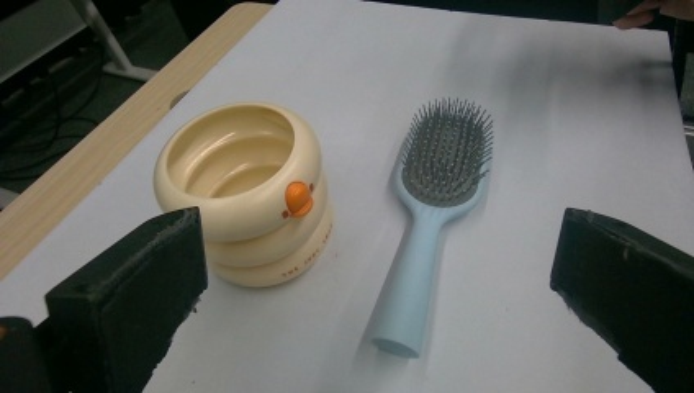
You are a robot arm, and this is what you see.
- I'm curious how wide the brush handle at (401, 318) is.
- 1.1 inches
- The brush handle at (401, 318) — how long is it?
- 4.0 inches
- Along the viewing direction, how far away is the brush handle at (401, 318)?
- 8.5 inches
